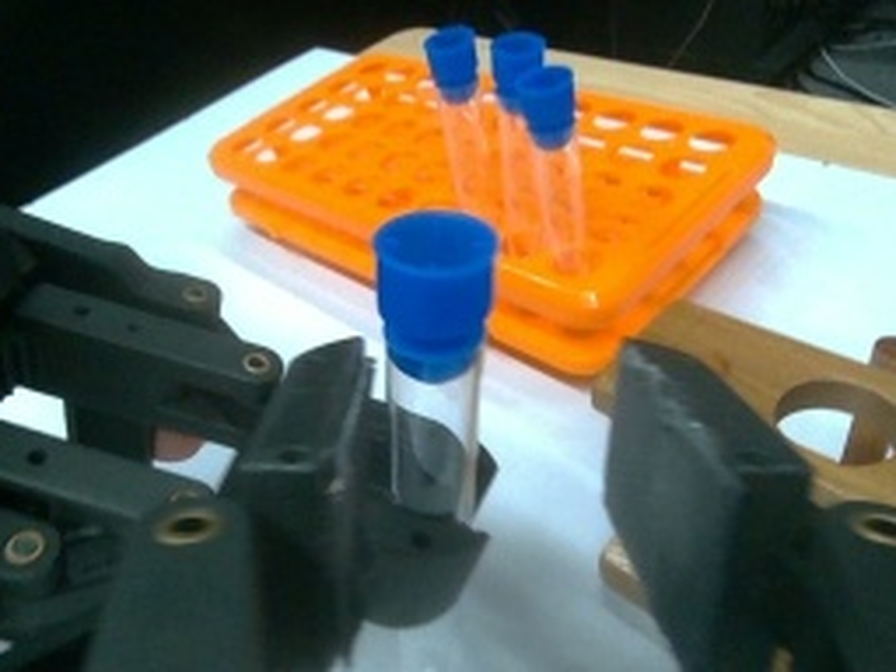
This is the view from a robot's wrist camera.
Operator: Measured from the camera, is the test tube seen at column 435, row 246 closer or farther than the orange plastic rack seen at column 330, row 162?
Robot: closer
Operator: I'm curious, is the test tube narrower than 3 cm?
Robot: yes
